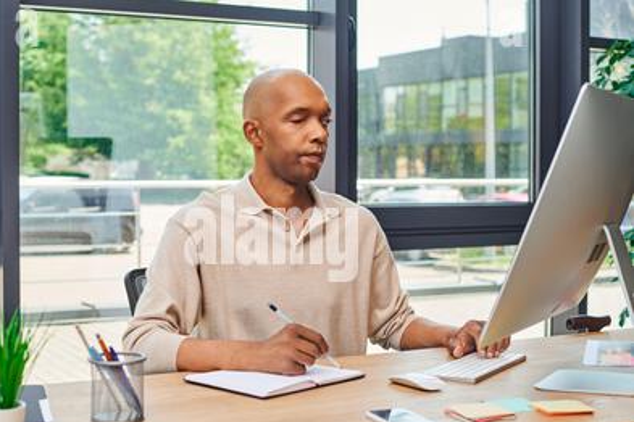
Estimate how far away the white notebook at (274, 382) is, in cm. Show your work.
Endpoints: (189, 382), (364, 373)
True span ~ 30.9 cm
Span in the image = sqrt((364 - 189)**2 + (382 - 373)**2) = 175 px
Focal length ~ 940 px
Depth = focal length * true span / span in the image = 940 * 30.9 / 175 = 166.0 cm
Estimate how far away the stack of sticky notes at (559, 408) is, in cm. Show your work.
Endpoints: (532, 407), (592, 407)
True span ~ 9.7 cm
Span in the image = 592 - 532 = 60 px
Depth = focal length * true span / span in the image = 940 * 9.7 / 60 = 152.0 cm
